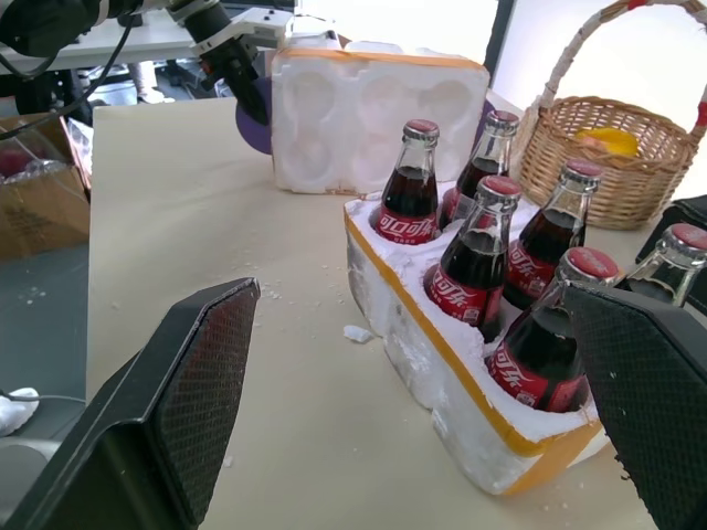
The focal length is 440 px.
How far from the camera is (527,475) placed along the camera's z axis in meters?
0.268

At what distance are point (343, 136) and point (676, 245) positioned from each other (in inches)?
15.18

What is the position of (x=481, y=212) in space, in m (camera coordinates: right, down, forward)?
(0.082, -0.032, 0.269)

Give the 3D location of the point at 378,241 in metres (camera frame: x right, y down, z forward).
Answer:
(0.024, -0.019, 0.349)

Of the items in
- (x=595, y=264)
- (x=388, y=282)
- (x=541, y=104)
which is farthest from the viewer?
(x=541, y=104)

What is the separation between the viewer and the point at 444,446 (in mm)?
319

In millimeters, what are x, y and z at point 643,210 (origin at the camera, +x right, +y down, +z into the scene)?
(393, -73, 574)

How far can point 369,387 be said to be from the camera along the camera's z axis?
364 mm

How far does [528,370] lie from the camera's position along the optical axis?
244mm

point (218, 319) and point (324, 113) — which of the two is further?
point (324, 113)

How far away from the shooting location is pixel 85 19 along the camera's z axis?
0.363m

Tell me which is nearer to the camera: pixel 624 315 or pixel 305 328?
pixel 624 315

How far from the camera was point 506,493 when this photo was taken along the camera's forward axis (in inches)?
11.65

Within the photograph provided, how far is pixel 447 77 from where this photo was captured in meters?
0.503

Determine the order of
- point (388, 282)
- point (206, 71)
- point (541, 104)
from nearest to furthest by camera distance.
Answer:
1. point (388, 282)
2. point (206, 71)
3. point (541, 104)

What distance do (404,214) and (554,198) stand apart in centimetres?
10.8

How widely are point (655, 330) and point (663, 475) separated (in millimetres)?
22

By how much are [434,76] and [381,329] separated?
1.018 ft

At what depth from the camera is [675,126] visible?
0.588 meters

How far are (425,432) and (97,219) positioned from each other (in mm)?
446

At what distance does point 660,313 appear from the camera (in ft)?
0.239

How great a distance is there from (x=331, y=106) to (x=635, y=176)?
1.265 ft

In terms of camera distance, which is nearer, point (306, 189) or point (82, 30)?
point (82, 30)
